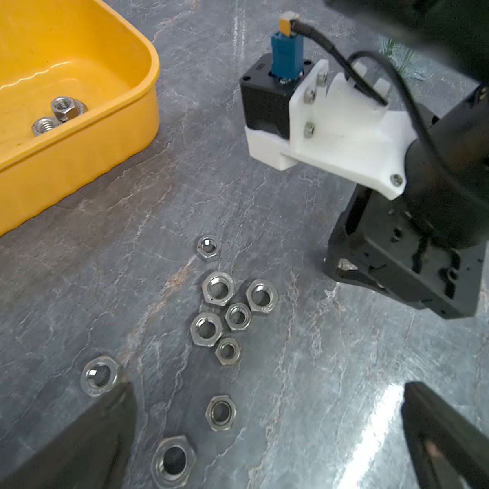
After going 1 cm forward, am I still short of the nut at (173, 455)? yes
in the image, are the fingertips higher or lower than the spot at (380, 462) higher
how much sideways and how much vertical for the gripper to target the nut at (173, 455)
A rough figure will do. 6 cm left and 10 cm down
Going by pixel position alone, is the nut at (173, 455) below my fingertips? yes
